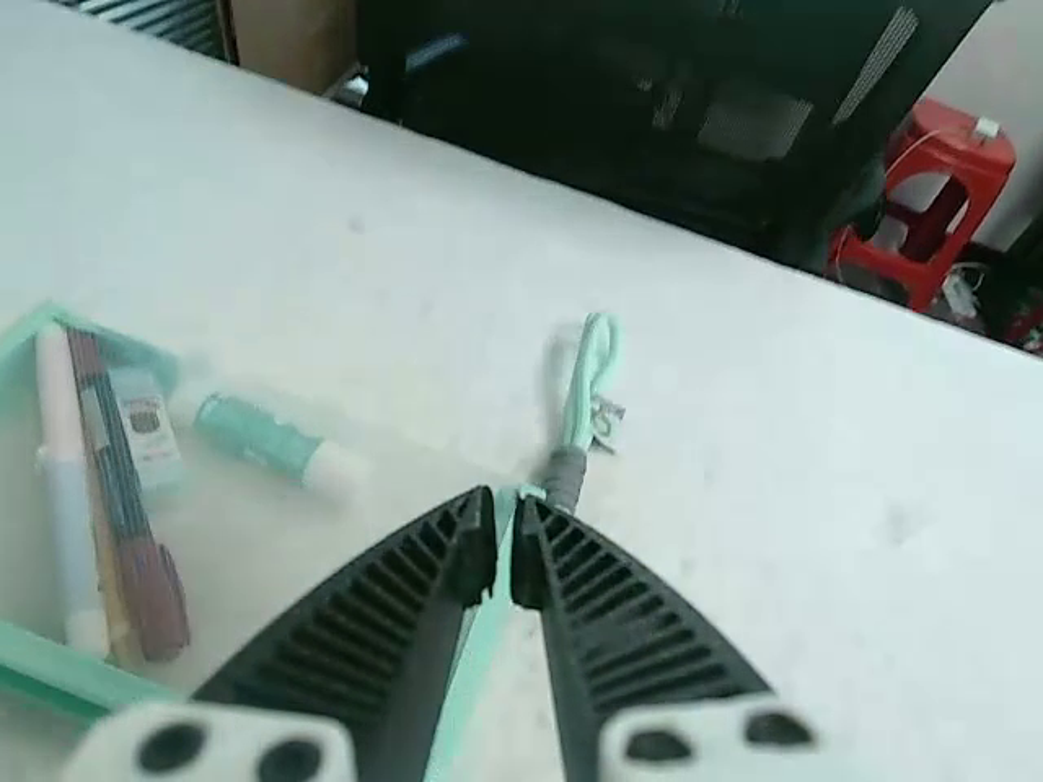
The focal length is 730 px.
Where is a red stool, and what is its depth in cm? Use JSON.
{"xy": [936, 142], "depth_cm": 151.9}
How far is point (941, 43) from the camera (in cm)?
47.1
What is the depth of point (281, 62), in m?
1.155
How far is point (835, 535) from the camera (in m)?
0.348
